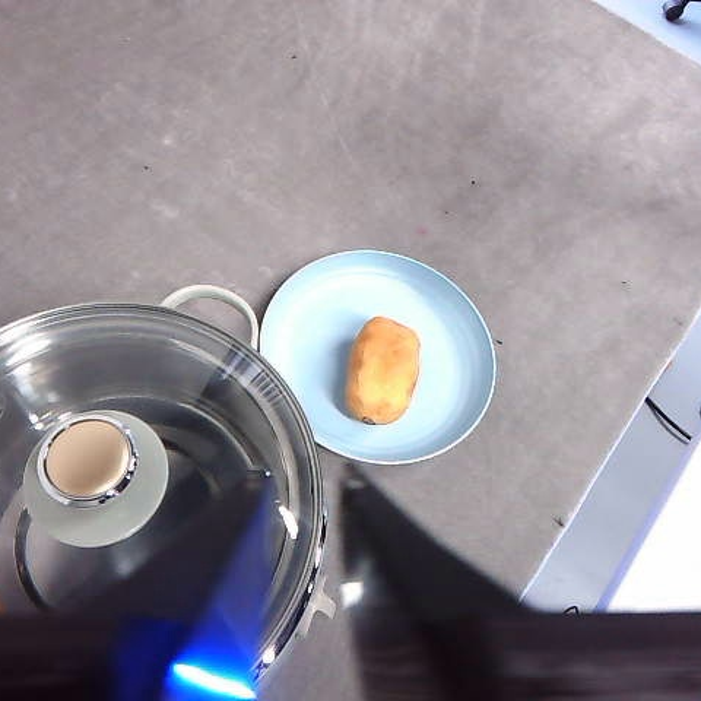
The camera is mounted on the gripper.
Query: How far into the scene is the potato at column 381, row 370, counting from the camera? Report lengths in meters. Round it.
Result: 0.51 m.
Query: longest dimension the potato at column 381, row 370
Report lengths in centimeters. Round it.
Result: 9 cm.
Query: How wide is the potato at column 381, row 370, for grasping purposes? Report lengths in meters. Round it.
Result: 0.06 m.
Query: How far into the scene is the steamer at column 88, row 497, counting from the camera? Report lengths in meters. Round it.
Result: 0.31 m.
